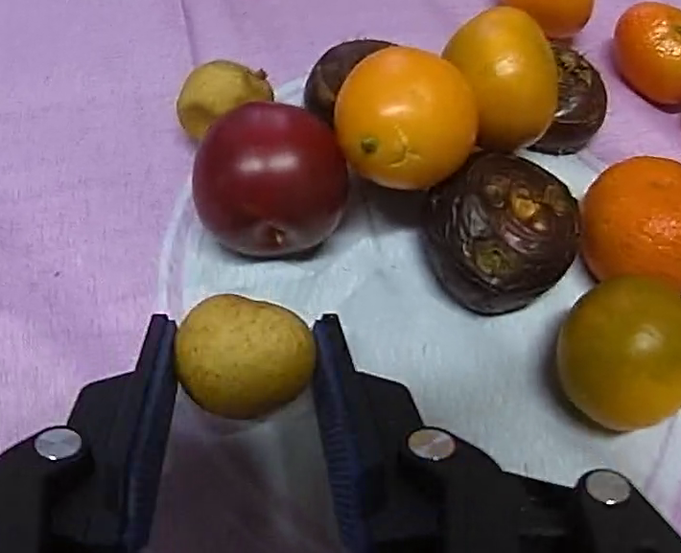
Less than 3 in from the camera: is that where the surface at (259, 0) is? no
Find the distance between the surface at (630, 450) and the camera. Depth: 143 mm.
